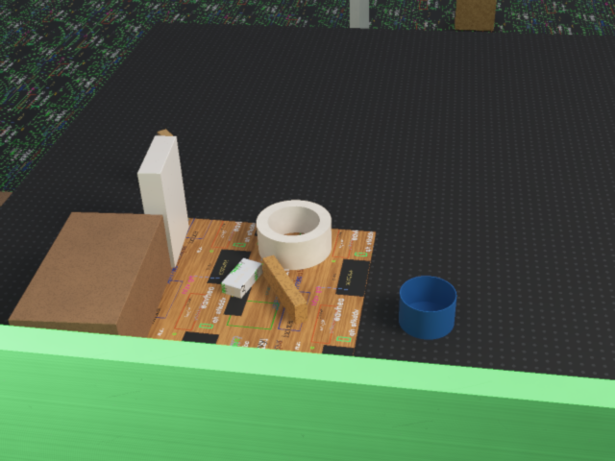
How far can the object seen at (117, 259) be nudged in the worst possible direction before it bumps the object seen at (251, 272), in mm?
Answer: 82 millimetres
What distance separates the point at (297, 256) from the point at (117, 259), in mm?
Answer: 256 millimetres
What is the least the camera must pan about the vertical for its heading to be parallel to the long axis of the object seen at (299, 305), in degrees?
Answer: 23 deg
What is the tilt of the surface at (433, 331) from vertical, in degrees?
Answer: 0 deg
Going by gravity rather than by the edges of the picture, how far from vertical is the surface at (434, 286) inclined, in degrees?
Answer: 0 deg
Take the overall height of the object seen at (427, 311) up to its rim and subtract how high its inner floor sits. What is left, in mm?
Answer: 43 millimetres
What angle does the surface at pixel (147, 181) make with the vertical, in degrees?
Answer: 0 deg
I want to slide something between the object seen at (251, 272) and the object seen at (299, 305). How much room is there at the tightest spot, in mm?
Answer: 4 millimetres
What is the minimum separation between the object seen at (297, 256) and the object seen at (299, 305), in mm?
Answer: 12 millimetres
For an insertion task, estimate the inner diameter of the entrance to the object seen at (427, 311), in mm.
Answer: 70 millimetres
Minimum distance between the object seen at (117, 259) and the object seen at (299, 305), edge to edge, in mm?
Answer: 134 millimetres
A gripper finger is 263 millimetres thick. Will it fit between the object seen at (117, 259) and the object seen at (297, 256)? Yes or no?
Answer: no
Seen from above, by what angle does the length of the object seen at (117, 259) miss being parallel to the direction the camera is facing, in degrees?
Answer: 7 deg
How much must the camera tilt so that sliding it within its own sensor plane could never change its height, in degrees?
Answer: 55 deg
